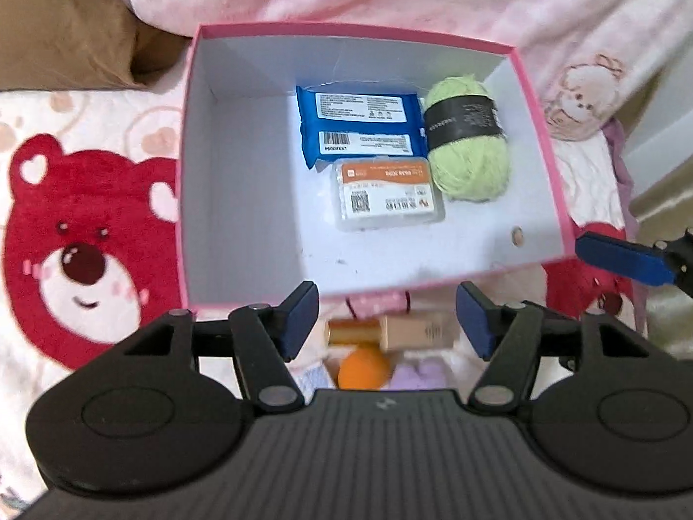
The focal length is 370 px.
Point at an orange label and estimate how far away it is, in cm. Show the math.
Position in the image: (397, 171)
Endpoints: (341, 172), (429, 172)
Apparent size = 429 - 341 = 88 px
Physical size ≈ 8.1 cm
Distance = focal length * physical size / apparent size = 370 * 8.1 / 88 = 34.1 cm
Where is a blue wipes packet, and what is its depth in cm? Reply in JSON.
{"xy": [340, 125], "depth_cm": 33.5}
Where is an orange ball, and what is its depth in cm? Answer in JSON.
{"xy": [364, 369], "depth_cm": 27.1}
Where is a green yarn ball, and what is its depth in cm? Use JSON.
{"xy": [471, 169], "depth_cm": 31.9}
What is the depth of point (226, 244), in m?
0.291
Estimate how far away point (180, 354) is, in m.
0.067
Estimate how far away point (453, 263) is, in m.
0.352
